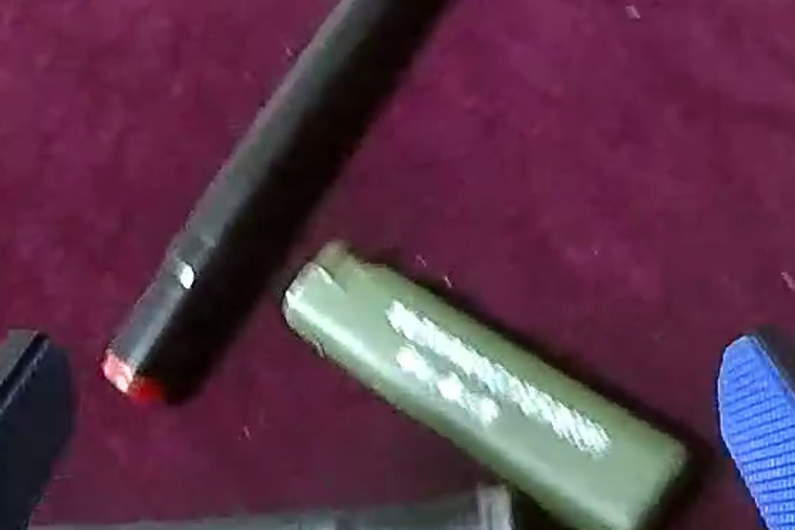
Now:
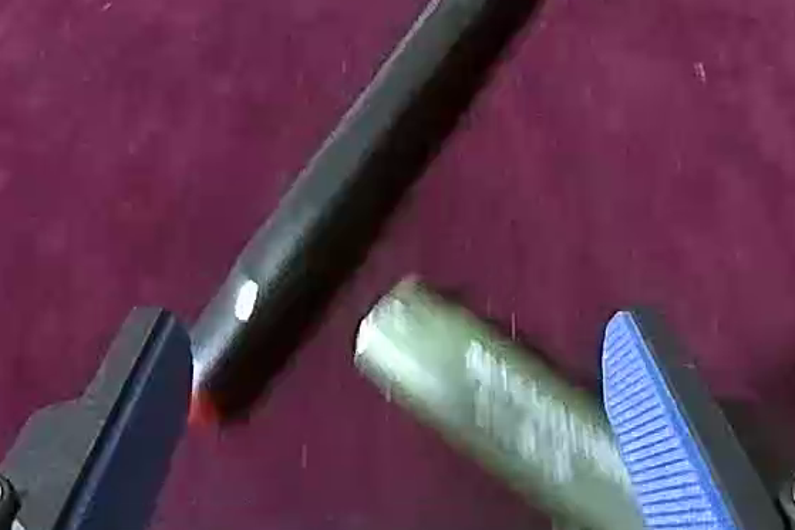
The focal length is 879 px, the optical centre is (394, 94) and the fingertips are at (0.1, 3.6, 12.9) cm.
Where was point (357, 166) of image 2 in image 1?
[286, 140]
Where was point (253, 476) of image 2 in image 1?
[204, 449]
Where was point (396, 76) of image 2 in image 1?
[324, 48]
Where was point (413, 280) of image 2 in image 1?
[337, 246]
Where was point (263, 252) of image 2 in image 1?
[198, 234]
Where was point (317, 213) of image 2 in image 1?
[249, 190]
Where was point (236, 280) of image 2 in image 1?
[172, 265]
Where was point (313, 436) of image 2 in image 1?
[261, 405]
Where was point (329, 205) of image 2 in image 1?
[259, 181]
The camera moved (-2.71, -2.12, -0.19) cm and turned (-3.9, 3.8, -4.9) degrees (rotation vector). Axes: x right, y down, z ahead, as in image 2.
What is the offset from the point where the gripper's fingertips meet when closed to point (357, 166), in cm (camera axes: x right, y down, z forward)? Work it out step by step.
Same point in image 1: (286, 140)
Lens distortion: small
Corrected for the turn = (286, 140) rotated by (3.9, -3.8, 4.9) degrees = (225, 68)
Parallax in x = 225 - 357 = -132 px
Pixels from centre = 225 - 394 = -169 px
Depth = (focal length * move right - pixels from centre * move ahead) / parallax = (879 * (-2.71) - (-169) * (-0.19)) / (-132) = (-2382.09 - 32.11) / (-132) = -2414.2 / (-132) = 18.3 cm
Right of the camera = (x - centre x) * depth / focal length = (357 - 394) * 18.3 / 879 = -0.8 cm
Down from the camera = (y - centre y) * depth / focal length = (166 - 94) * 18.3 / 879 = 1.5 cm
Offset = (right, down, depth) - fingertips = (-0.8, 1.5, 18.3) - (0.1, 3.6, 12.9) = (-0.9, -2.1, 5.4) cm
Is that point where the fingertips would close? no
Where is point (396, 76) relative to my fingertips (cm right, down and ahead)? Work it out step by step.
Same point in image 1: (324, 48)
Lens distortion: small
Corrected for the turn = (324, 48) rotated by (3.9, -3.8, 4.9) degrees = (271, -21)
Parallax in x = 271 - 396 = -125 px
Pixels from centre = 271 - 394 = -123 px
Depth = (focal length * move right - pixels from centre * move ahead) / parallax = (879 * (-2.71) - (-123) * (-0.19)) / (-125) = (-2382.09 - 23.37) / (-125) = -2405.46 / (-125) = 19.2 cm
Right of the camera = (x - centre x) * depth / focal length = (396 - 394) * 19.2 / 879 = 0.0 cm
Down from the camera = (y - centre y) * depth / focal length = (76 - 94) * 19.2 / 879 = -0.4 cm
Offset = (right, down, depth) - fingertips = (0.0, -0.4, 19.2) - (0.1, 3.6, 12.9) = (-0.1, -4.0, 6.3) cm
Is that point where the fingertips would close? no
